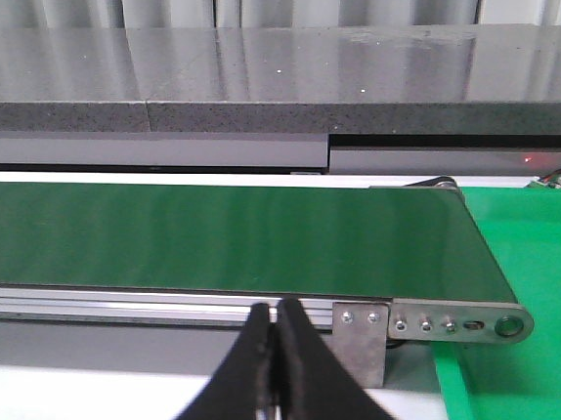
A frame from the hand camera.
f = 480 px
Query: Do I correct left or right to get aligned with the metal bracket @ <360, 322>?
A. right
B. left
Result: A.
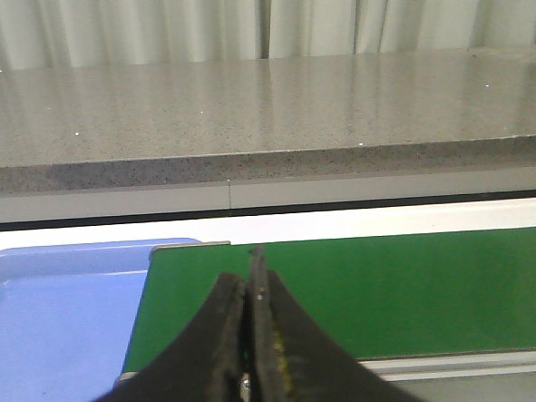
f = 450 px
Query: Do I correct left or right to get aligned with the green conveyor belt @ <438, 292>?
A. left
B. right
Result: B.
